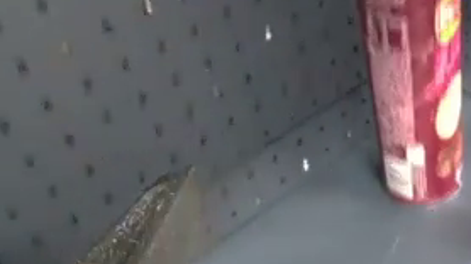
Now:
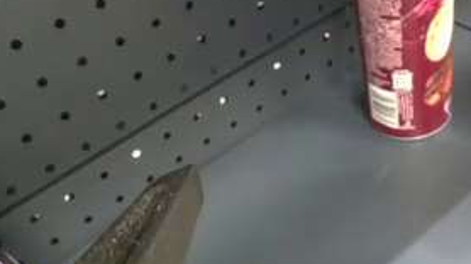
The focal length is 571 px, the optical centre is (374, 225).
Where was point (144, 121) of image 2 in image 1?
hidden
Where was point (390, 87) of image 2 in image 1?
[404, 162]
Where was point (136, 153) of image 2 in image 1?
hidden
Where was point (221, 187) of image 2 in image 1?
[247, 255]
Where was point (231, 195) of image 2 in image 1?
[257, 263]
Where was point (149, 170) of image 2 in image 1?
hidden
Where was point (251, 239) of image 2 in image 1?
out of view
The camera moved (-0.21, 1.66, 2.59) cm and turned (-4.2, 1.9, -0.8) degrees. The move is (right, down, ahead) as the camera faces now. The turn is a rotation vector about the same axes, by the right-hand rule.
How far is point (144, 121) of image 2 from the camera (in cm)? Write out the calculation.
In image 1: hidden, so can't triangulate
Depth ≈ 36.3 cm
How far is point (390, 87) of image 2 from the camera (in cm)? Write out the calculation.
In image 1: (404, 162)
Lens distortion: small
Without the rotation = (404, 162) rotated by (4.2, -1.9, 0.8) degrees = (386, 120)
Parallax in y = 120 - 87 = 33 px
Pixels from centre = 120 - 225 = -105 px
Depth = (focal length * move down - pixels from centre * move ahead) / parallax = (571 * 1.66 - (-105) * 2.59) / 33 = (947.86 - (-271.95)) / 33 = 1219.81 / 33 = 37.0 cm
